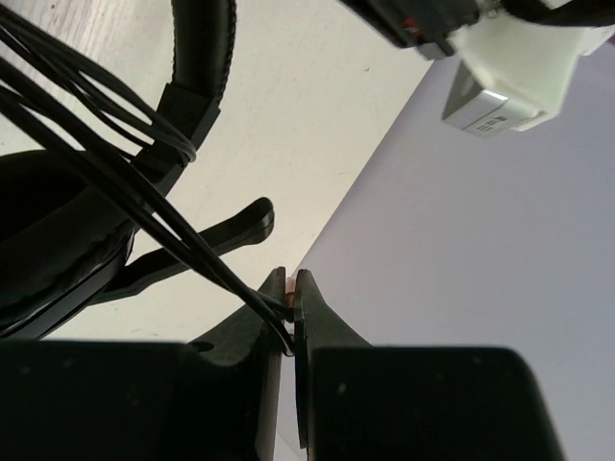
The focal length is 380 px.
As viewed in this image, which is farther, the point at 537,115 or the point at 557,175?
the point at 557,175

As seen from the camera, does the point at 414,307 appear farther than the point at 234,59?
Yes

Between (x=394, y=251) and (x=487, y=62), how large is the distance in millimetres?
534

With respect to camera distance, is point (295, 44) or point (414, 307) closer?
point (295, 44)

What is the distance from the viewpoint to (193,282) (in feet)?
1.60

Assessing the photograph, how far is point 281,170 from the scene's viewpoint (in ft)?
1.55

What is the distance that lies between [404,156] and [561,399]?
429 millimetres

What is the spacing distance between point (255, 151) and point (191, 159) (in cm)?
23.4

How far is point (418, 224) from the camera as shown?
62.2 cm

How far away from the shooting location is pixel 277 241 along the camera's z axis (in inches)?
23.23

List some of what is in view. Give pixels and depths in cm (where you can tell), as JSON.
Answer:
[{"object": "cord strands", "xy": [125, 182]}, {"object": "padded ear cup", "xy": [48, 240], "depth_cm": 11.6}, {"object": "headband", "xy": [207, 58], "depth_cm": 17.1}]

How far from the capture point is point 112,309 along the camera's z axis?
0.40 meters

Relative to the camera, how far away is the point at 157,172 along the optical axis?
0.573ft

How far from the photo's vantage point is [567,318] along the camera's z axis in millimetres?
522

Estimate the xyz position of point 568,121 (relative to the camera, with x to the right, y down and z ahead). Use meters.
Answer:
(0.360, -0.159, 0.514)

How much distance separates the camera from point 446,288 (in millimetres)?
603

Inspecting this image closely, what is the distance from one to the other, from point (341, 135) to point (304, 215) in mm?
142

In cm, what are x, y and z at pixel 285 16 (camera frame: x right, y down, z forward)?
(-1.9, -19.0, 32.3)
